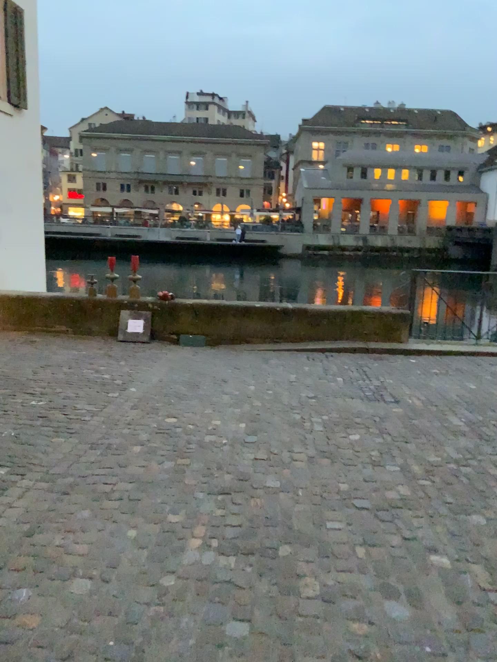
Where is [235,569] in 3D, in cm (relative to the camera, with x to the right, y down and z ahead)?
(-5, 102, 228)

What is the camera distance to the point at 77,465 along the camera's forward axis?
3.36 meters

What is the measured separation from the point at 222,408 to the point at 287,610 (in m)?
2.64

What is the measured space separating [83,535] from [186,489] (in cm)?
67

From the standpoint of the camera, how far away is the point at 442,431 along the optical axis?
4141 millimetres

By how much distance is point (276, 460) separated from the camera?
11.5 ft

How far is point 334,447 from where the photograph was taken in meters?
3.77

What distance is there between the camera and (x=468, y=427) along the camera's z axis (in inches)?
168

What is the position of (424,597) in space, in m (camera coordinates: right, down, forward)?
(0.69, 1.07, 2.13)

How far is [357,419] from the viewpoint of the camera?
441 cm

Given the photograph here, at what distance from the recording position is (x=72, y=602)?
204cm

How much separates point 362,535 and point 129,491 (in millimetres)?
1260

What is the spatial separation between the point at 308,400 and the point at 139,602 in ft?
9.83

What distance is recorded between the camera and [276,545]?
8.14 feet

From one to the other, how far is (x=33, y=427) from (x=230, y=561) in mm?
2291

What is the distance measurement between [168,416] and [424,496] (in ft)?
6.97

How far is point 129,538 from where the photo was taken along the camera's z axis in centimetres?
252

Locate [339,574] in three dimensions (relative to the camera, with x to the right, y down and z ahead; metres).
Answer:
(0.38, 1.04, 2.28)
